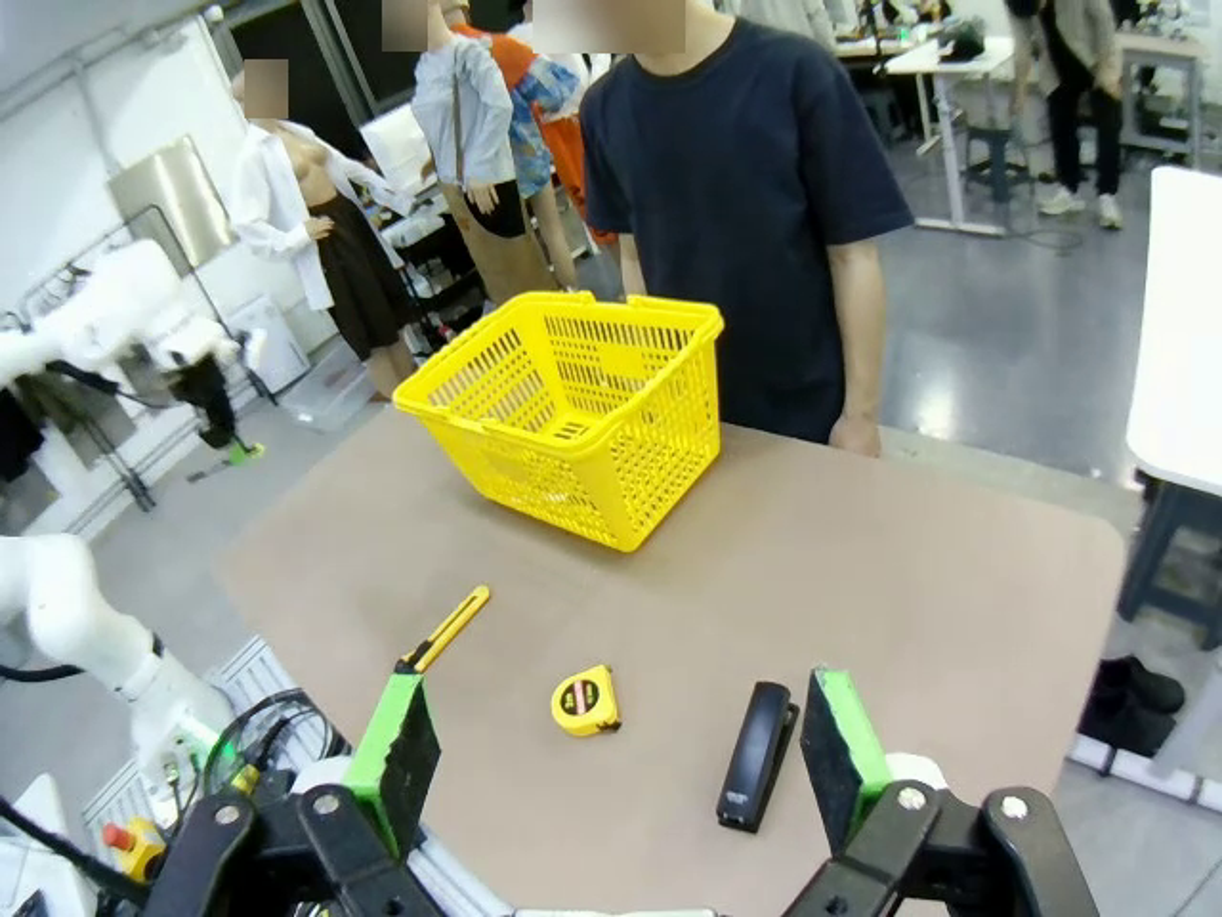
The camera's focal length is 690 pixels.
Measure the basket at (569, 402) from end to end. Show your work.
True span ≈ 34.6 cm
Endpoints: (486, 496), (689, 304)
Apparent span = √((689 − 486)² + (496 − 304)²) = 279 px
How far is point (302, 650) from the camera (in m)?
0.813
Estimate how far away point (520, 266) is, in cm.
229.5
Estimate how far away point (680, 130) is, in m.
0.745
